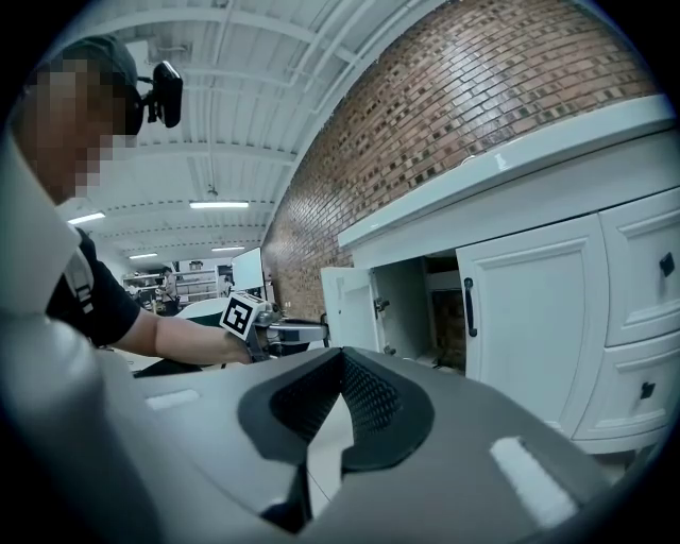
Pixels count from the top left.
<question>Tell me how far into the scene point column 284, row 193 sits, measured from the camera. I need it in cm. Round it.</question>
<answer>Roughly 279 cm from the viewpoint.</answer>
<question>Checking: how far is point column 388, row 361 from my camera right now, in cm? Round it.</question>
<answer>Depth: 8 cm.</answer>
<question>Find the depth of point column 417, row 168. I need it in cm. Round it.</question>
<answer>The depth is 74 cm.</answer>
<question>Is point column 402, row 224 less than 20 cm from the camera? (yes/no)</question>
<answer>No.</answer>
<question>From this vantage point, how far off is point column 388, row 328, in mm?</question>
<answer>I'd say 529 mm.</answer>
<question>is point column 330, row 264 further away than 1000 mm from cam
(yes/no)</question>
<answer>Yes.</answer>
